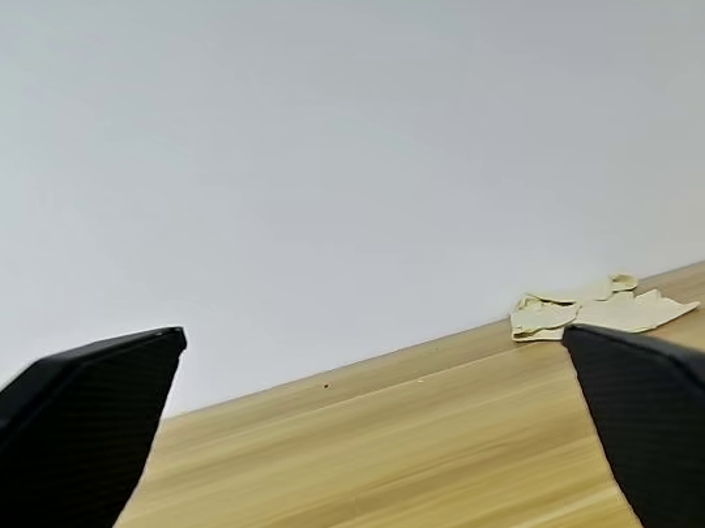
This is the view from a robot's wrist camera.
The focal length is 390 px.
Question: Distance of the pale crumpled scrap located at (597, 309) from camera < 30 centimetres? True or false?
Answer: false

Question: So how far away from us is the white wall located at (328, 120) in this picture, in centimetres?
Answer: 60 centimetres

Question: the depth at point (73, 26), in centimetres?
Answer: 55 centimetres

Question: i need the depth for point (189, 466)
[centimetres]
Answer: 45 centimetres

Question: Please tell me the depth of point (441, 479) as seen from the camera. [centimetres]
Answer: 31 centimetres

